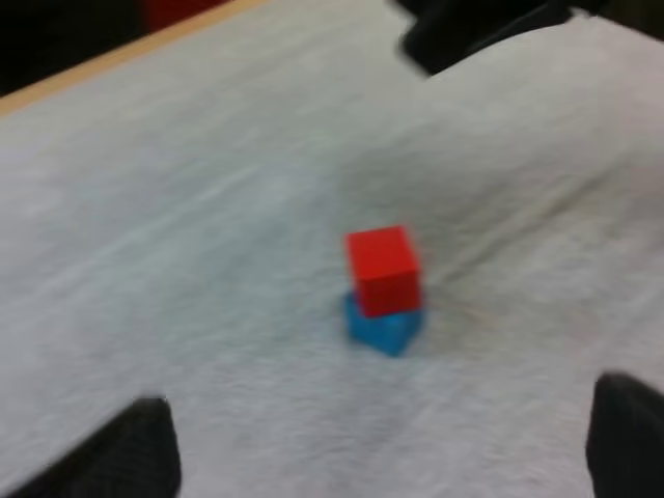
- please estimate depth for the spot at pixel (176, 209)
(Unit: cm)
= 55.0
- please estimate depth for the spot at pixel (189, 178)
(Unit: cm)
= 57.9
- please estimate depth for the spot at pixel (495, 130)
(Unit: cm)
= 55.8
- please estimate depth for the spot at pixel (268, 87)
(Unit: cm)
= 66.6
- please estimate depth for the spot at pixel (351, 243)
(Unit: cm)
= 38.9
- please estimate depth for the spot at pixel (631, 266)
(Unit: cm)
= 43.2
